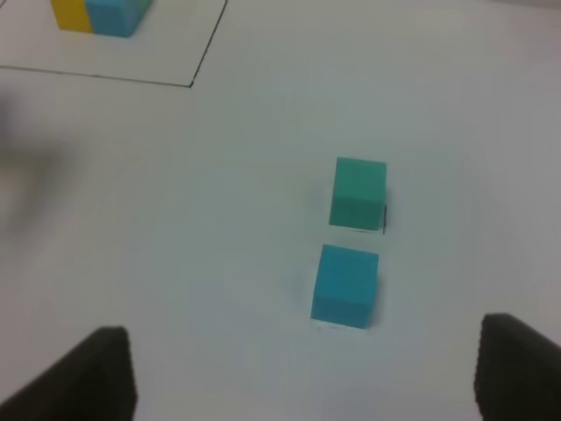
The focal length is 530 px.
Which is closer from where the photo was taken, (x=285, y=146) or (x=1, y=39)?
(x=285, y=146)

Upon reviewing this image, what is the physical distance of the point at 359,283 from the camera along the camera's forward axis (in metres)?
0.360

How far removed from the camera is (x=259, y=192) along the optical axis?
45.3 centimetres

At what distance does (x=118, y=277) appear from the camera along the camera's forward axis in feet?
1.303

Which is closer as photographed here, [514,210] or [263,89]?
[514,210]

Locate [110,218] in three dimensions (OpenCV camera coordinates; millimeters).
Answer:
(-138, 6, 431)

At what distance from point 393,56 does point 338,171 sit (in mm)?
219

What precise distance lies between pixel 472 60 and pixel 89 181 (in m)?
0.409

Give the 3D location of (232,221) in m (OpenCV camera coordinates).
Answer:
(-0.040, 0.008, 0.433)

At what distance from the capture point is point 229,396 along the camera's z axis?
0.345 m

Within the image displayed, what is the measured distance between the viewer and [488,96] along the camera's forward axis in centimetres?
54.0

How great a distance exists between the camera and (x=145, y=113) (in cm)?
51.0

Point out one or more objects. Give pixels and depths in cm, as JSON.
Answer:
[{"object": "blue block", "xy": [344, 285], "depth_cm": 35.9}, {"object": "template", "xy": [96, 13], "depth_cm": 56.8}, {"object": "teal block", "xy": [358, 193], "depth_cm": 40.8}]

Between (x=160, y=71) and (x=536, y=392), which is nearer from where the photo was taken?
(x=536, y=392)

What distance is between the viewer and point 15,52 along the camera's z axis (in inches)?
22.10

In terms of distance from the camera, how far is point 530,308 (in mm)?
393

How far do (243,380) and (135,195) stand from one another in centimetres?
18.4

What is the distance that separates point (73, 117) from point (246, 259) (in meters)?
0.229
